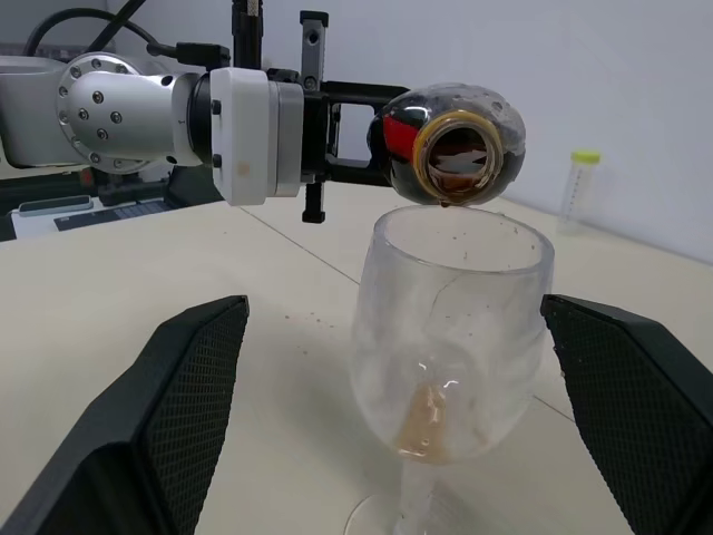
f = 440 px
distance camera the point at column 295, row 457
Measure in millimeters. I'd say 266 millimeters.
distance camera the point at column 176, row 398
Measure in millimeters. I'd say 64 millimeters.
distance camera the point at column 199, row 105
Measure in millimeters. I'd say 204 millimeters.
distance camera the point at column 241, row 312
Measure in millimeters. I'd say 97 millimeters.
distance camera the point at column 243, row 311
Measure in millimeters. I'd say 98 millimeters.
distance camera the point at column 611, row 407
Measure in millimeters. I'd say 76 millimeters.
